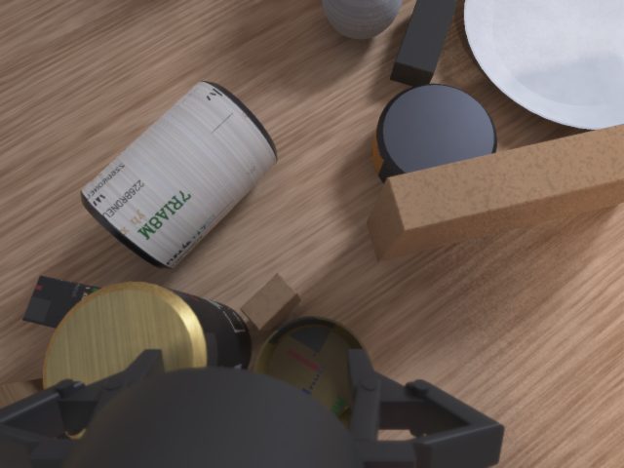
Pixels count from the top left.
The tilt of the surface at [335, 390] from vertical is 90°.
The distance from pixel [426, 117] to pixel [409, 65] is 5.4 cm.
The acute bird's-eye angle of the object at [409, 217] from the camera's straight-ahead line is 79°.
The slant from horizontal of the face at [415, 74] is 89°.
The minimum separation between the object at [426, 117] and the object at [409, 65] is 1.5 cm.
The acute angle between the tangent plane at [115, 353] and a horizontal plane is 0°.
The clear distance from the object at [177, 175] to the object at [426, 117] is 7.1 cm.
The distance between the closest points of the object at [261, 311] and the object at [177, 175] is 5.6 cm.
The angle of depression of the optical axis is 76°.
